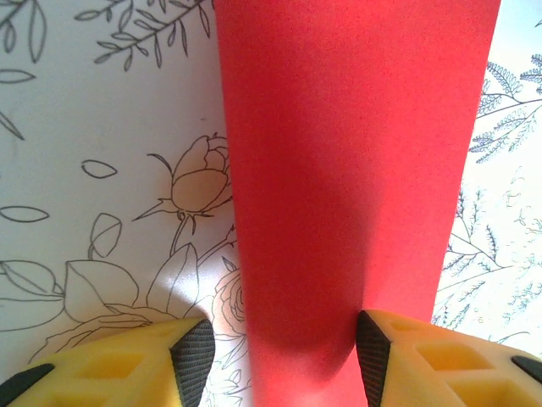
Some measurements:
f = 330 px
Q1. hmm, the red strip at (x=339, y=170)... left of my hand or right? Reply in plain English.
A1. I'm going with right.

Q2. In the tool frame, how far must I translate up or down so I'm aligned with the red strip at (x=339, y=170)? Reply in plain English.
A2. Shift 4.3 cm up.

